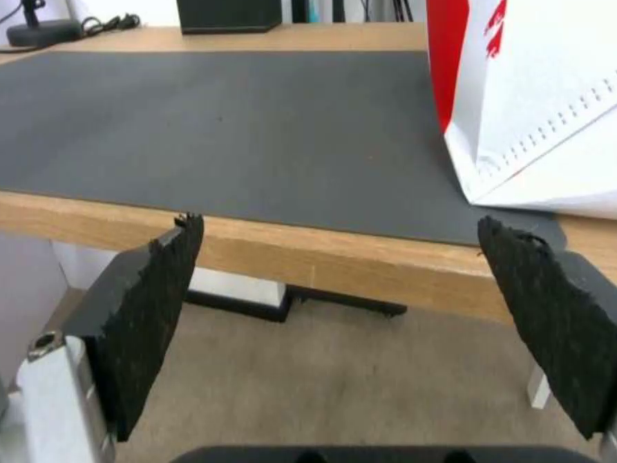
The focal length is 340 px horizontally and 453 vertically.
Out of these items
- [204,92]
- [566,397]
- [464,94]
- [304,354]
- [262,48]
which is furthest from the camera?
[304,354]

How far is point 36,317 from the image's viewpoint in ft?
4.15

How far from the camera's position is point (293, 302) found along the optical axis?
129.7cm

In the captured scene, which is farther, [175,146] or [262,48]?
[262,48]

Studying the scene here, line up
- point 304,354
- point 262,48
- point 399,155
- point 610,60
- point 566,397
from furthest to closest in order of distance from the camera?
point 304,354, point 262,48, point 399,155, point 610,60, point 566,397

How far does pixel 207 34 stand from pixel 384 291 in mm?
701

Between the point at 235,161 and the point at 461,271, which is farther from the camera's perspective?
the point at 235,161

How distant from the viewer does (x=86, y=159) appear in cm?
32.1

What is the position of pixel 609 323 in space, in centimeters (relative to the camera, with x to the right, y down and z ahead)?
(6.7, 1.5, 7.3)

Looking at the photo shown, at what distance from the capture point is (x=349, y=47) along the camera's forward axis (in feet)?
1.88

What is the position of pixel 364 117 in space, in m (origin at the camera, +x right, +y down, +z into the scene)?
(0.057, -0.087, 0.342)

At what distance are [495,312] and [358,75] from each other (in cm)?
31.3

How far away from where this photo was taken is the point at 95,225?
10.65 inches

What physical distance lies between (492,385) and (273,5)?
1.00 metres

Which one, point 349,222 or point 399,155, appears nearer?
point 349,222

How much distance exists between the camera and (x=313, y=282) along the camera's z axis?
0.750 feet

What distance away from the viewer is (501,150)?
0.20 m

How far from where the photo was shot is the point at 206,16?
73.7 centimetres

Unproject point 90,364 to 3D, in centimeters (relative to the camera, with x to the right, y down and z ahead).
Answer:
(-4.9, 2.3, 7.7)

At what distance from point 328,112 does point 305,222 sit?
16.0cm

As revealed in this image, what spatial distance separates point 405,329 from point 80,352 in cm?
118.7

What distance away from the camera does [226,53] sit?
1.901 ft

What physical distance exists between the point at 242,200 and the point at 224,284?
106.5 centimetres
